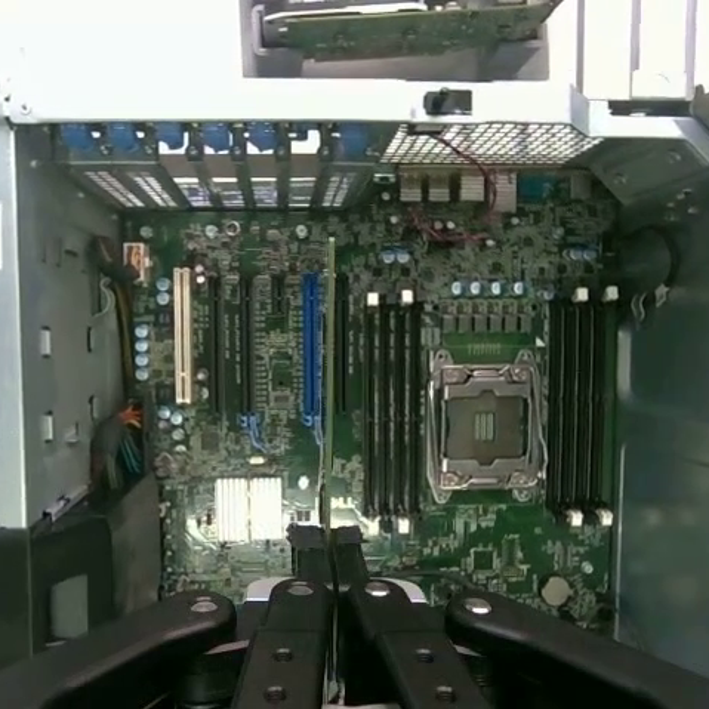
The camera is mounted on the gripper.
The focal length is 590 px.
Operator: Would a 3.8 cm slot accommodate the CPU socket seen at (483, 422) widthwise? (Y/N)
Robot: N
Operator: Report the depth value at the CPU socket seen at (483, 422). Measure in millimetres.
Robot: approximately 388 mm
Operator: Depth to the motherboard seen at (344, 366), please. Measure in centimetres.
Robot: approximately 38.1 cm
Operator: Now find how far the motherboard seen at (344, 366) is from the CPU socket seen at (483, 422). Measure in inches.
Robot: approximately 4.0 in
